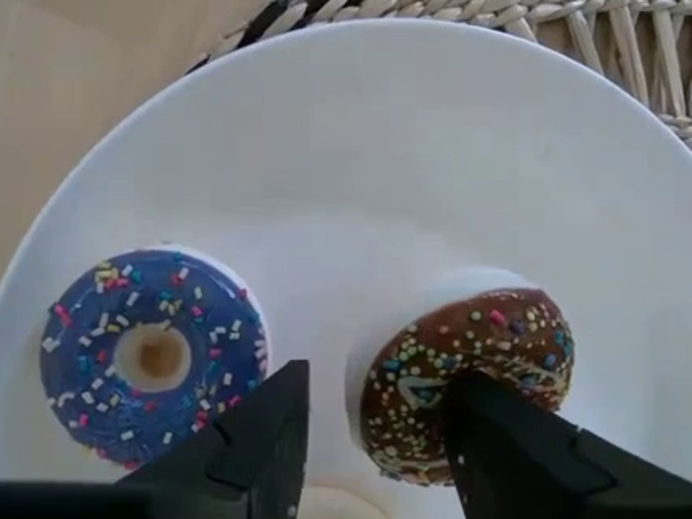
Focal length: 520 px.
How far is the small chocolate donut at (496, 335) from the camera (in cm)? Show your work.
Actual span ≈ 4.4 cm
Opposite edges: (364, 448), (559, 312)
Apparent span = sqrt((559 - 364)^2 + (448 - 312)^2) = 238 px
Distance from the camera = focal length * actual span / apparent span = 520 * 4.4 / 238 = 9.6 cm
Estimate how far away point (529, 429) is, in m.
0.073
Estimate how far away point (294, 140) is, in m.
0.117
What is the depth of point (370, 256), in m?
0.127
